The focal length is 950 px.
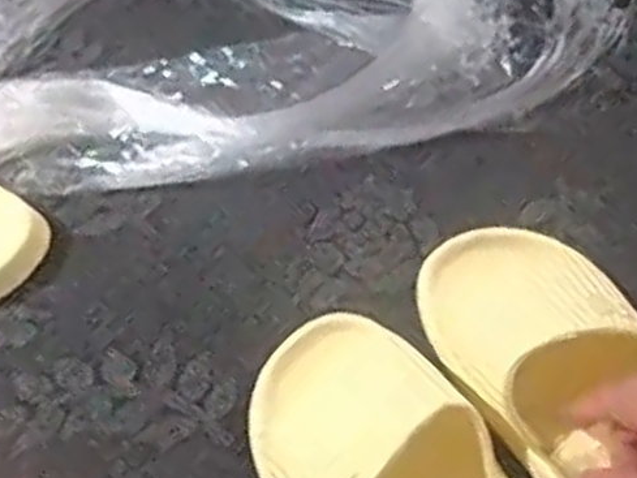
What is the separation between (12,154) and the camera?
71.6 centimetres

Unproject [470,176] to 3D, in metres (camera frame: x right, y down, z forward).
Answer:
(0.106, -0.043, 0.656)

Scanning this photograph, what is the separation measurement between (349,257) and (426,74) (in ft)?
0.530

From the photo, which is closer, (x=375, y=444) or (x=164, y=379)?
(x=375, y=444)

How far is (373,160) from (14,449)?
0.280 meters

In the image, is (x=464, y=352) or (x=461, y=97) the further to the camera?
(x=461, y=97)

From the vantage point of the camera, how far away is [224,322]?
616mm

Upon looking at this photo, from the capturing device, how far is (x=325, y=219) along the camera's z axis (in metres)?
0.651

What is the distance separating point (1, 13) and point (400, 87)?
1.084 feet

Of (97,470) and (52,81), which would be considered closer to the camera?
(97,470)

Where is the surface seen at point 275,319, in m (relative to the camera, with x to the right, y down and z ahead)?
(-0.023, 0.049, 0.610)

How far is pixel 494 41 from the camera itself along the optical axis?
707 mm

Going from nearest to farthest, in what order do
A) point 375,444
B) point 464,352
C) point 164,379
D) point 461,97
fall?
point 375,444
point 464,352
point 164,379
point 461,97

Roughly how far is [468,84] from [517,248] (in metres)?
0.177

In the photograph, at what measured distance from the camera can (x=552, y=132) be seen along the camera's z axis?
0.661 m

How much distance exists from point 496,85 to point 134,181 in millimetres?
261

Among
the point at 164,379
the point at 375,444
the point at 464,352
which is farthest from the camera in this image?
the point at 164,379

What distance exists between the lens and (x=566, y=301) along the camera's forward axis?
519 mm

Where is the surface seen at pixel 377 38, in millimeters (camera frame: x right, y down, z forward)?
(46, -153, 731)

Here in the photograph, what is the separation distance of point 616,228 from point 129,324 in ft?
1.026

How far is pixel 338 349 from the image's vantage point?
1.835 ft

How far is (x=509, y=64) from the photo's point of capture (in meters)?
0.695

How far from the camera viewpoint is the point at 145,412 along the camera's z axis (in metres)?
0.593
